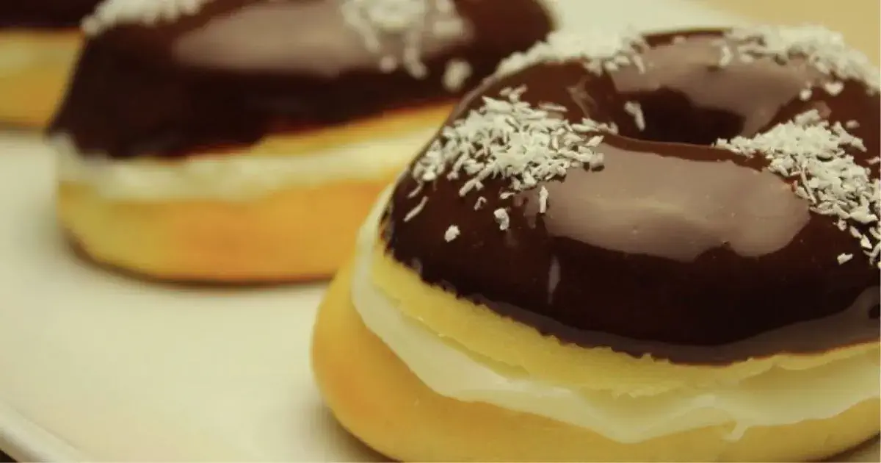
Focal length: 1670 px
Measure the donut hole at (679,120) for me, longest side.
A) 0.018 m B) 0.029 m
A)
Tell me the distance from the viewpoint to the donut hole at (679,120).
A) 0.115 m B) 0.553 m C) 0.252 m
C)
